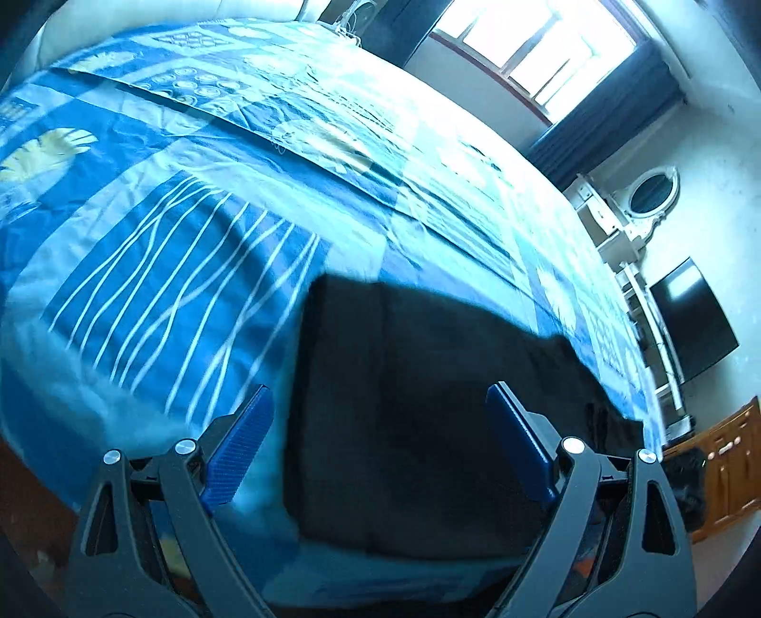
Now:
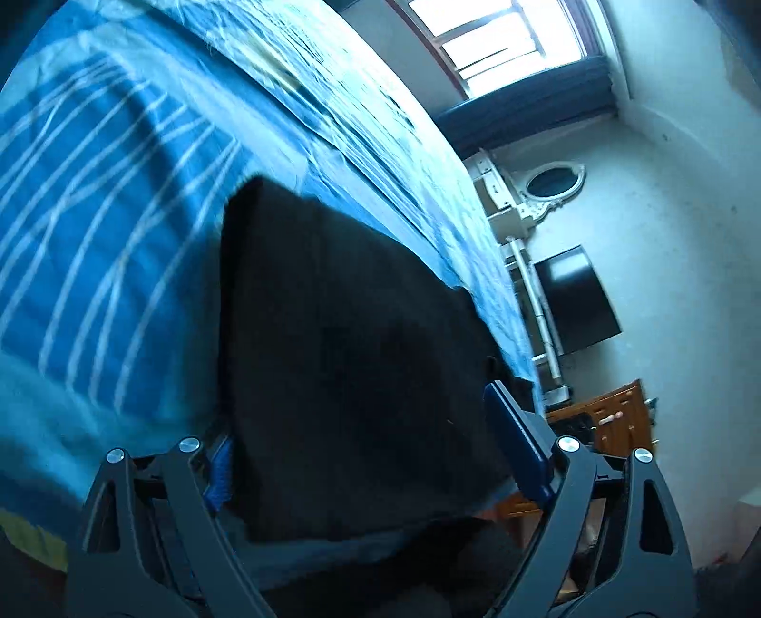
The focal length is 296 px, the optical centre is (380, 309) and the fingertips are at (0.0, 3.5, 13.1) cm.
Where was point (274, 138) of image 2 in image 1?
[352, 223]
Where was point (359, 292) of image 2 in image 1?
[426, 358]
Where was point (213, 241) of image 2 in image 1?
[301, 323]
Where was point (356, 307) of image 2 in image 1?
[421, 371]
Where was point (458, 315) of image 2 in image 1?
[551, 363]
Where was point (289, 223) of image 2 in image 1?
[358, 308]
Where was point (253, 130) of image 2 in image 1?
[330, 220]
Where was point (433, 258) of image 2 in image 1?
[527, 308]
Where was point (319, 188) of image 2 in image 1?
[398, 262]
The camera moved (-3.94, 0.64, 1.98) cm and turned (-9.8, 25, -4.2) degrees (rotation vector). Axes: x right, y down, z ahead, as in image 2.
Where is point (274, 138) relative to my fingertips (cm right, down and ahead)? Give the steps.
Match in image 1: (352, 223)
Lens distortion: too large to triangulate
Depth by eye ≈ 17.8 cm
Right of the camera ≈ -7.7 cm
Down from the camera ≈ -12.3 cm
Offset = (right, down, depth) - fingertips = (-7.7, -12.3, 17.8) - (0.0, 3.5, 13.1) = (-7.7, -15.8, 4.7) cm
Between the fingers? no
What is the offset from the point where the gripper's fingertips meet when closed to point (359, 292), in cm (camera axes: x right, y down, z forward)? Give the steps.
Match in image 1: (426, 358)
Lens distortion: small
Without the rotation = (426, 358) rotated by (9.8, -25, 4.2) degrees = (292, 305)
Disparity in x = 292 - 359 = -67 px
Pixels from centre = 292 - 380 = -88 px
Depth = (focal length * move right - pixels from centre * move ahead) / disparity = (296 * (-3.94) - (-88) * 1.98) / (-67) = (-1166.24 - (-174.24)) / (-67) = -992 / (-67) = 14.8 cm
Right of the camera = (x - centre x) * depth / focal length = (359 - 380) * 14.8 / 296 = -1.1 cm
Down from the camera = (y - centre y) * depth / focal length = (292 - 309) * 14.8 / 296 = -0.9 cm
Offset = (right, down, depth) - fingertips = (-1.1, -0.9, 14.8) - (0.0, 3.5, 13.1) = (-1.1, -4.4, 1.7) cm
Between the fingers? no
